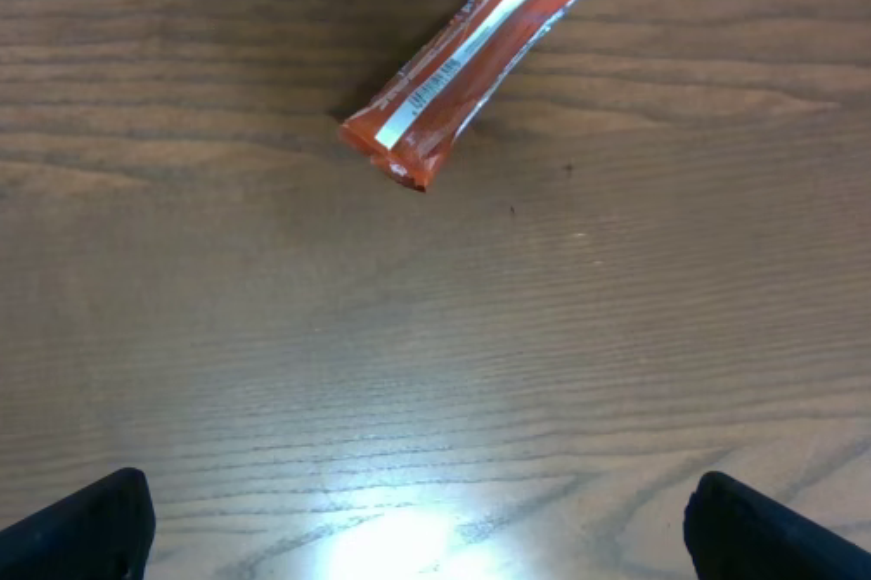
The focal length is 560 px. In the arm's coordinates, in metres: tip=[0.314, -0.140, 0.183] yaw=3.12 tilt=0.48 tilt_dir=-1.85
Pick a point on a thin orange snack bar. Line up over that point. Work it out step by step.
Thin orange snack bar: at (402, 130)
Spot straight below the gripper: (364, 374)
Offset right in the image ≈ 0.016 m
Offset up in the image ≈ 0.115 m
Image right, in the arm's axes = (cos(yaw), sin(yaw)) = (cos(3.12), sin(3.12)) = (-1.000, 0.022)
Image up, in the arm's axes = (-sin(yaw), cos(yaw)) = (-0.022, -1.000)
Move = offset right * image right + offset up * image up = 0.016 * (-1.000, 0.022) + 0.115 * (-0.022, -1.000) = (-0.019, -0.115) m
Target = tip + move = (0.314, -0.140) + (-0.019, -0.115) = (0.295, -0.255) m
Length of the move = sqrt((-0.019)^2 + (-0.115)^2) = 0.117 m
Lined up already (within 0.02 m)? 0.117 >= 0.02, so no
